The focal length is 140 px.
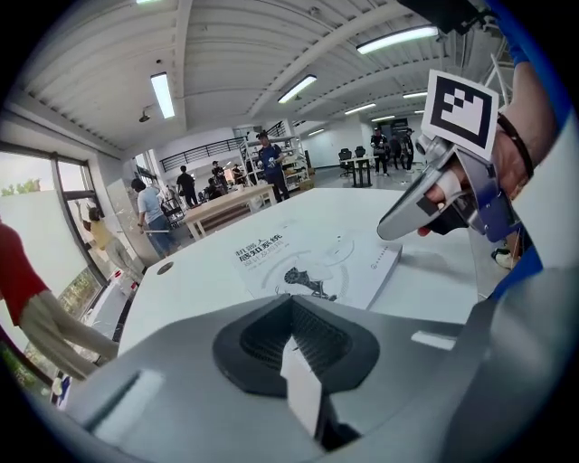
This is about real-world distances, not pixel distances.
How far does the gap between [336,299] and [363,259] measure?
0.249 feet

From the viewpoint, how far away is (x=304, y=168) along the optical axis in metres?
4.551

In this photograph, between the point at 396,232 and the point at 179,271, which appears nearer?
the point at 396,232

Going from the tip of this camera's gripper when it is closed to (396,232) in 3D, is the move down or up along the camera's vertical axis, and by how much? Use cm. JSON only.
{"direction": "up", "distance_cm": 5.0}

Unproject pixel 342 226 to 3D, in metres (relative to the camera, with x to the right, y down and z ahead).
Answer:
(0.116, -0.008, 0.291)

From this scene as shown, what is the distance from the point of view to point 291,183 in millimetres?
4427

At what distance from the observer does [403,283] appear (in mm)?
153

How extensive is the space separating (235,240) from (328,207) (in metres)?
0.295

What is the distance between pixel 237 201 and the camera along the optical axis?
132.8cm

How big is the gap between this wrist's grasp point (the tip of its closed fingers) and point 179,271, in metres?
0.342

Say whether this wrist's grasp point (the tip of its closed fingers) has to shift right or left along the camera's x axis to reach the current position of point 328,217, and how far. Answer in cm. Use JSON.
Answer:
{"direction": "right", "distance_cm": 9.4}

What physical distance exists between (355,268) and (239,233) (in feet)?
1.066

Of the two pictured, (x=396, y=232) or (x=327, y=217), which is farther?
(x=327, y=217)

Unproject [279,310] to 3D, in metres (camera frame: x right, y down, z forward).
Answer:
(-0.008, 0.058, 0.090)

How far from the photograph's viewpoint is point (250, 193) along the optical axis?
54.59 inches

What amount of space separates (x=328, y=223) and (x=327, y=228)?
0.081 ft

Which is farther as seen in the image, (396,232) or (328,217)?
(328,217)

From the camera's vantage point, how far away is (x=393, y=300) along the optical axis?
0.139 metres

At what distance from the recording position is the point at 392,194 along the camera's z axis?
0.388 meters

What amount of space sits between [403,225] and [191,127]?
464.7 centimetres

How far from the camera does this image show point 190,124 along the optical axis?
8.561 feet

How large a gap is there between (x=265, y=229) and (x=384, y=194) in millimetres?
404

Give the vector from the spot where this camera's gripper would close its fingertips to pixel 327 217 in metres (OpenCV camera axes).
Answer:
(0.092, -0.087, 0.242)

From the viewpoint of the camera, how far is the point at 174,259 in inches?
13.81

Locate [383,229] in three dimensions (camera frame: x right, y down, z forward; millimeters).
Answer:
(121, -1, 157)
